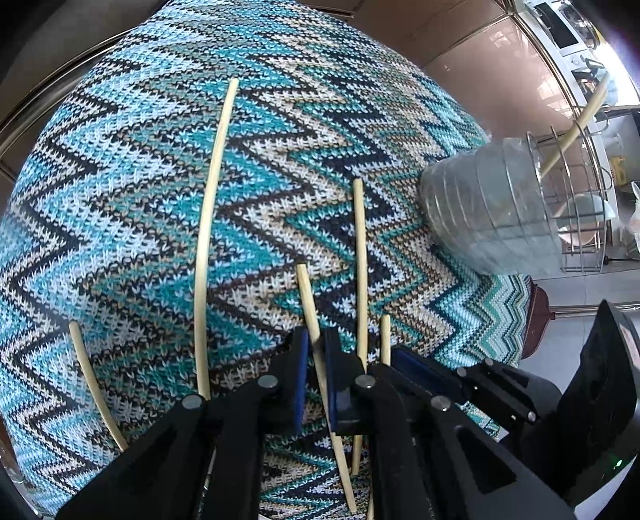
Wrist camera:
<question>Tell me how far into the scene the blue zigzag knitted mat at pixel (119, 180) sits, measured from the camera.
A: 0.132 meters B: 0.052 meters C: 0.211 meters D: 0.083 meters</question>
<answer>D</answer>
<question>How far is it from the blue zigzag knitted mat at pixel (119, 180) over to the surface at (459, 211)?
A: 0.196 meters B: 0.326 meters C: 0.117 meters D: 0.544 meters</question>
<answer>A</answer>
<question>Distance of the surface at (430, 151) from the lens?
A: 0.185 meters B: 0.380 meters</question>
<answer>A</answer>
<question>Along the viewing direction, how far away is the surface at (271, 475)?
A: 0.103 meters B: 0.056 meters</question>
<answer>A</answer>
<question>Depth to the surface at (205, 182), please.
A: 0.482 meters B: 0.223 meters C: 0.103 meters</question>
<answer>C</answer>
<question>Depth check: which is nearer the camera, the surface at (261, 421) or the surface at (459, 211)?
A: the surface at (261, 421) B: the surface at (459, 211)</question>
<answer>A</answer>
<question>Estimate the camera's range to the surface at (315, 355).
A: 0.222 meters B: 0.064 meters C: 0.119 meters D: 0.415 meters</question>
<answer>C</answer>
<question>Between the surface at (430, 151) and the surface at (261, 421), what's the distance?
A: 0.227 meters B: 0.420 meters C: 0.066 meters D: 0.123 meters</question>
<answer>A</answer>
